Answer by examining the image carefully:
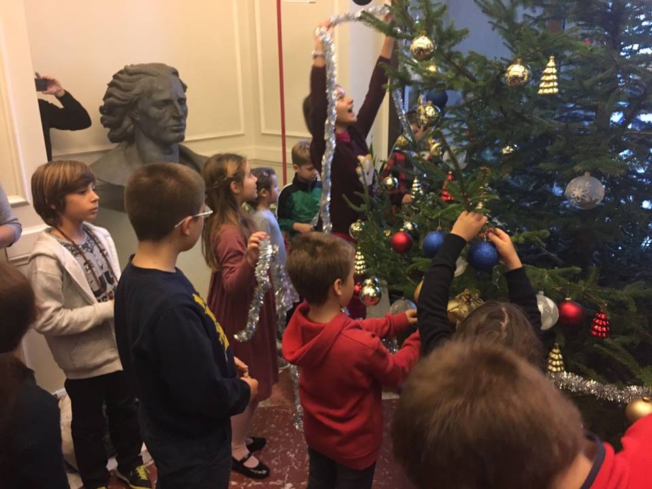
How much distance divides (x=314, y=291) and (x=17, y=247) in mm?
1584

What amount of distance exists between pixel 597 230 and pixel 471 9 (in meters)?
2.60

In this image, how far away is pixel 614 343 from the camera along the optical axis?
1.45m

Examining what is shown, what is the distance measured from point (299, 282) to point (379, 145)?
2496 mm

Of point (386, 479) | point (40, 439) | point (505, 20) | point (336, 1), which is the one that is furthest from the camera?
point (336, 1)

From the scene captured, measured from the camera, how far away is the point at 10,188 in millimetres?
2352

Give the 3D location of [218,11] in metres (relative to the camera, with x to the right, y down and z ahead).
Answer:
(-0.74, -1.59, 3.68)

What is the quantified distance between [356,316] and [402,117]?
1.00 m

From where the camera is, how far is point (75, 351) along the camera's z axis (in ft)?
6.37

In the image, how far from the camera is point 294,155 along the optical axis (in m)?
3.02

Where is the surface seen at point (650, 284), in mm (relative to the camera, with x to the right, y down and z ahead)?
(1002, 125, 1659)

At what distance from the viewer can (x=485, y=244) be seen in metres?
1.38

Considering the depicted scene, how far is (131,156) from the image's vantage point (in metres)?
2.85

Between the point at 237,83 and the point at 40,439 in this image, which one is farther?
the point at 237,83

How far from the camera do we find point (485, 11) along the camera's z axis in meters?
1.66

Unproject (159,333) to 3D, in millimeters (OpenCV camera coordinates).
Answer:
(-396, 212, 1280)

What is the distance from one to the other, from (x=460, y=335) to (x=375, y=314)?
1467mm

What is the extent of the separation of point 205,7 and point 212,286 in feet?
7.45

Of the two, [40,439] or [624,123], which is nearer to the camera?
[40,439]

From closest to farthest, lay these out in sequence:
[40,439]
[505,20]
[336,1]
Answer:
[40,439], [505,20], [336,1]

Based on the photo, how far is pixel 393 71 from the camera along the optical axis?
70.7 inches

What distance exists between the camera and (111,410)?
2.10 m

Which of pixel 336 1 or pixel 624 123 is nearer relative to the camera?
pixel 624 123
